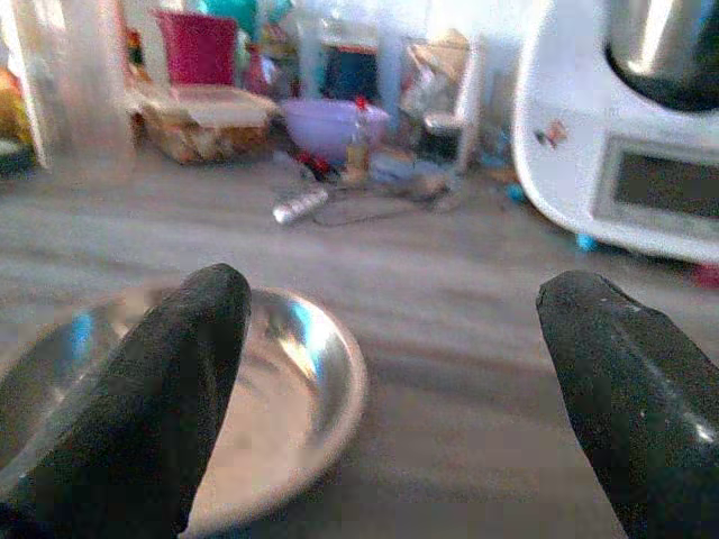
How much distance separates the camera from the spot at (453,83)? Reply in plain English. -> Measured from the camera, the spot at (453,83) is 23.5 in away.
Say which is more distant from the camera: the spot at (519,163) or the spot at (418,66). Reply in plain English. -> Comparing the spot at (519,163) with the spot at (418,66), the object at greater depth is the spot at (418,66).
camera to the spot at (233,248) longer than camera to the spot at (216,271)? Answer yes or no. -> yes
Looking at this photo, what's the depth of the spot at (402,310)? Reply in plain English. -> The spot at (402,310) is at a depth of 11.2 in.
The spot at (674,329) is how far from the camera? Reply in plain English. -> The camera is separated from the spot at (674,329) by 2.8 in.
How far does the spot at (402,310) sit from the spot at (453,83)? Reply in plain English. -> A straight line from the spot at (453,83) to the spot at (402,310) would be 16.7 in long.
The spot at (519,163) is how far from the spot at (216,271)? Reply in plain English. -> Taking depth into account, the spot at (216,271) and the spot at (519,163) are 15.1 in apart.
